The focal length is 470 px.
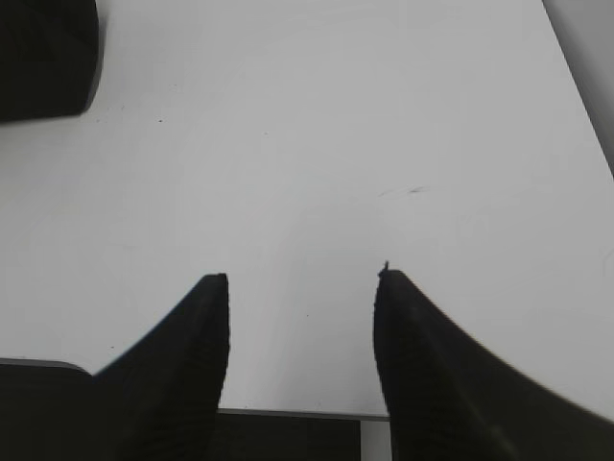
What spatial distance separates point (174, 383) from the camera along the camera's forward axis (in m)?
0.072

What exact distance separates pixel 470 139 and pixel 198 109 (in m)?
0.191

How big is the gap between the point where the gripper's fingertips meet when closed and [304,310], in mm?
143

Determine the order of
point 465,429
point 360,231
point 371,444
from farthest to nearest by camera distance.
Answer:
1. point 360,231
2. point 371,444
3. point 465,429

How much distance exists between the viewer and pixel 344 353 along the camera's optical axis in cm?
25.0

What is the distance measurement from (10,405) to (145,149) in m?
0.165

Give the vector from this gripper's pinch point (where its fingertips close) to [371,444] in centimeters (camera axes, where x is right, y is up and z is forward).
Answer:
(3.2, -8.8, 11.1)

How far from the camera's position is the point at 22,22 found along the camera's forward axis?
27.3 centimetres

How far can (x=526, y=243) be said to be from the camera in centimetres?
28.4

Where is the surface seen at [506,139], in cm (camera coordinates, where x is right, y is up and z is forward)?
(13.4, 5.0, 32.4)

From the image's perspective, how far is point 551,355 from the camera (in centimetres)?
25.1

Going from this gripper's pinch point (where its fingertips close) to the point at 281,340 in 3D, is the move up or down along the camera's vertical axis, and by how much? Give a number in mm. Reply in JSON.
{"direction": "down", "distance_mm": 43}

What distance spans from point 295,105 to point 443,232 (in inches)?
5.43

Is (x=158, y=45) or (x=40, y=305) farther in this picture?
(x=158, y=45)

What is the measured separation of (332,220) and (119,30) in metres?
0.237

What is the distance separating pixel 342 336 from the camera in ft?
0.835

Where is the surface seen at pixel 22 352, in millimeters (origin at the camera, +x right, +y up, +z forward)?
(-150, -73, 248)

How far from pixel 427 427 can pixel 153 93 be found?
31.6cm

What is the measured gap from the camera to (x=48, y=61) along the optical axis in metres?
0.299

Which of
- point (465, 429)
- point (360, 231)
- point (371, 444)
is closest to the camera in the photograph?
point (465, 429)

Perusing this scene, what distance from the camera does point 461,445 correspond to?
0.065m

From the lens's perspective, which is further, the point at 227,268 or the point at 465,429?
the point at 227,268

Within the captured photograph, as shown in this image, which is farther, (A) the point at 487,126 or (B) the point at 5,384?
(A) the point at 487,126

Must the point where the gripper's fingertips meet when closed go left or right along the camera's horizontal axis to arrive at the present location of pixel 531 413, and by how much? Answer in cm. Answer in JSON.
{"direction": "right", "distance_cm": 3.1}

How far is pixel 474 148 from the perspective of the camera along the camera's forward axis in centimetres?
31.9

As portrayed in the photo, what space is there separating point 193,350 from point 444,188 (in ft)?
0.809

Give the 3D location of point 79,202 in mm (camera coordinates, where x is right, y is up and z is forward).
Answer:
(-143, 7, 295)
